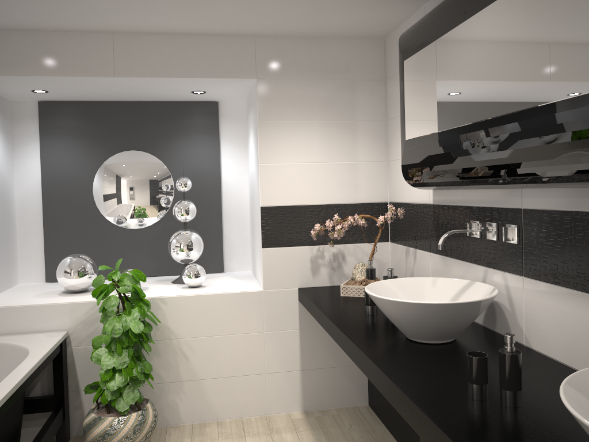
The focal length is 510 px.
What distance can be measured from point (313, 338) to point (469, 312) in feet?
5.36

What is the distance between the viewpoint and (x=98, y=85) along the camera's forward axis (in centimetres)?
342

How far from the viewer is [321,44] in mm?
3430

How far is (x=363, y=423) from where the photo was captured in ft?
10.7

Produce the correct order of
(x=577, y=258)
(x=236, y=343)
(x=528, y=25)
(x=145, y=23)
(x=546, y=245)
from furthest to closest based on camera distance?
(x=236, y=343) → (x=145, y=23) → (x=546, y=245) → (x=577, y=258) → (x=528, y=25)

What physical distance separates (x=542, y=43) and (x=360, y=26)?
1862mm

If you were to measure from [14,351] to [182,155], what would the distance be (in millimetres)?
1839

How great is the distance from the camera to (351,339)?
7.32 feet

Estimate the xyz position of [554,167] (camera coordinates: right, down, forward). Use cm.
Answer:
(80, -11, 158)

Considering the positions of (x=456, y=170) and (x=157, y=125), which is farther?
(x=157, y=125)

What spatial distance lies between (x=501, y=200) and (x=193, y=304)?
2.02 meters

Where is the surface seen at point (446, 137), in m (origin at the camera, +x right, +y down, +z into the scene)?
(0.64, -0.28, 2.14)

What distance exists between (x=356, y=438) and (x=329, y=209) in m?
1.44

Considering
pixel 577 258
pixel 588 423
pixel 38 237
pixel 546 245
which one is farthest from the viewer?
pixel 38 237

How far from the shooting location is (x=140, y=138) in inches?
158

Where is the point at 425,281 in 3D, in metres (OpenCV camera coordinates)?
(0.64, 0.37, 2.47)

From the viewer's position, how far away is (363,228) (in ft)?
11.5

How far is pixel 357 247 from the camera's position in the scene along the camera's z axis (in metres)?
3.50

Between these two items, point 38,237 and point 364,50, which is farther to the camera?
point 38,237

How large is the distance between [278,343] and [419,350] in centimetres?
154

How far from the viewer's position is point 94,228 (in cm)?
397

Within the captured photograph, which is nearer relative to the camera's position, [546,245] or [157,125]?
[546,245]

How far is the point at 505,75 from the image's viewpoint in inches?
67.2
